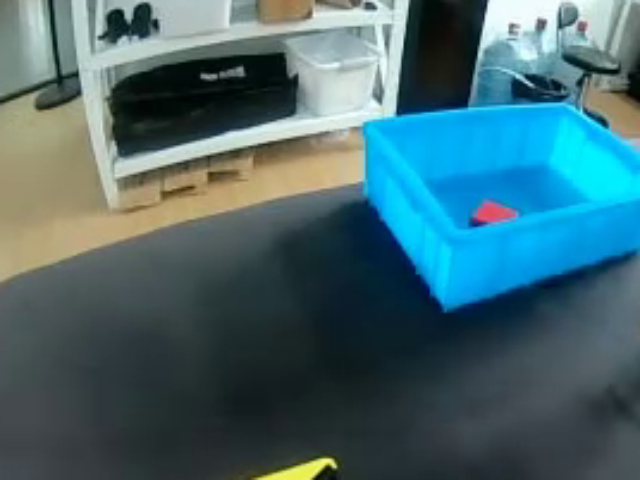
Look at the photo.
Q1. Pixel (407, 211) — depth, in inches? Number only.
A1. 14.1

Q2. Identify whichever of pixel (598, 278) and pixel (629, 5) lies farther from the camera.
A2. pixel (629, 5)

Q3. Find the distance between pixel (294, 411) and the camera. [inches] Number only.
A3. 11.2

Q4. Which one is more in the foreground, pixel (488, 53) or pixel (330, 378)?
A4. pixel (330, 378)

